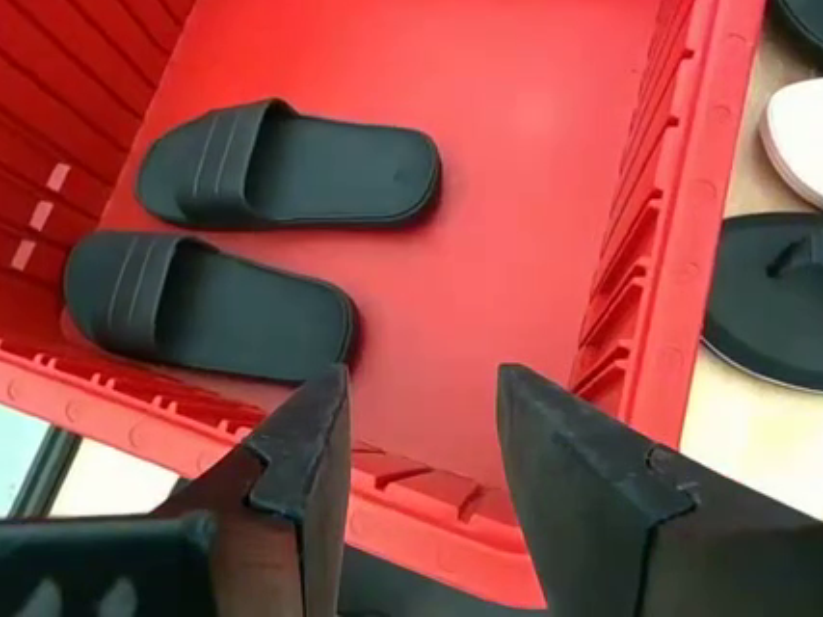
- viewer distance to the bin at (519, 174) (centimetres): 45.5
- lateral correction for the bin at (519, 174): right
